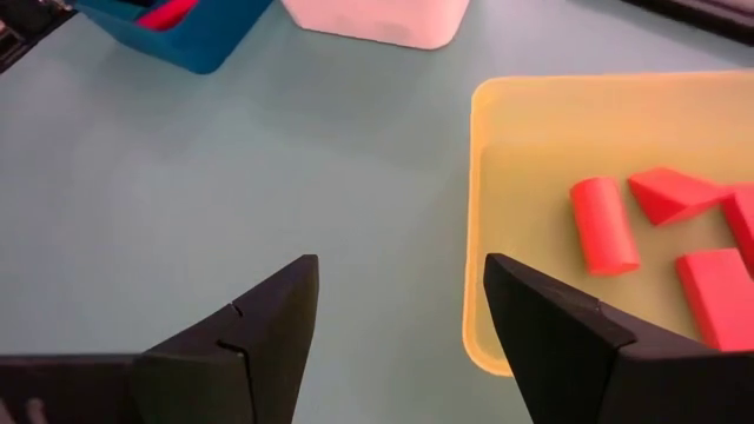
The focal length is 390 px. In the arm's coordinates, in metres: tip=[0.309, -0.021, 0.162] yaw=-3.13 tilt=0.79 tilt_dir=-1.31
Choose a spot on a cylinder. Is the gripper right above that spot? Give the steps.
Cylinder: at (603, 224)
Going straight down, the gripper lands at: (451, 332)
Error right in the picture ~ 0.105 m
Error up in the picture ~ 0.064 m
Picture right, in the arm's axes = (cos(yaw), sin(yaw)) = (cos(-3.13), sin(-3.13)) = (-1.000, -0.012)
Picture up, in the arm's axes = (-sin(yaw), cos(yaw)) = (0.012, -1.000)
Move = error right * picture right + error up * picture up = 0.105 * (-1.000, -0.012) + 0.064 * (0.012, -1.000) = (-0.104, -0.065) m
New position = tip + move = (0.309, -0.021) + (-0.104, -0.065) = (0.205, -0.086) m
Distance to move = sqrt((-0.104)**2 + (-0.065)**2) = 0.123 m
Lined up (within 0.02 m)? 0.123 >= 0.02, so no
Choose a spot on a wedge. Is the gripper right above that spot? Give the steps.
Wedge: at (675, 192)
Going straight down, the gripper lands at: (451, 332)
Error right in the picture ~ 0.152 m
Error up in the picture ~ 0.082 m
Picture right, in the arm's axes = (cos(yaw), sin(yaw)) = (cos(-3.13), sin(-3.13)) = (-1.000, -0.012)
Picture up, in the arm's axes = (-sin(yaw), cos(yaw)) = (0.012, -1.000)
Move = error right * picture right + error up * picture up = 0.152 * (-1.000, -0.012) + 0.082 * (0.012, -1.000) = (-0.151, -0.084) m
New position = tip + move = (0.309, -0.021) + (-0.151, -0.084) = (0.158, -0.105) m
Distance to move = sqrt((-0.151)**2 + (-0.084)**2) = 0.173 m
Lined up (within 0.02 m)? 0.173 >= 0.02, so no
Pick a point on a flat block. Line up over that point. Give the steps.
Flat block: at (720, 289)
Going straight down, the gripper lands at: (451, 332)
Error right in the picture ~ 0.164 m
Error up in the picture ~ 0.021 m
Picture right, in the arm's axes = (cos(yaw), sin(yaw)) = (cos(-3.13), sin(-3.13)) = (-1.000, -0.012)
Picture up, in the arm's axes = (-sin(yaw), cos(yaw)) = (0.012, -1.000)
Move = error right * picture right + error up * picture up = 0.164 * (-1.000, -0.012) + 0.021 * (0.012, -1.000) = (-0.164, -0.023) m
New position = tip + move = (0.309, -0.021) + (-0.164, -0.023) = (0.145, -0.044) m
Distance to move = sqrt((-0.164)**2 + (-0.023)**2) = 0.166 m
Lined up to begin with (within 0.02 m)? 0.166 >= 0.02, so no
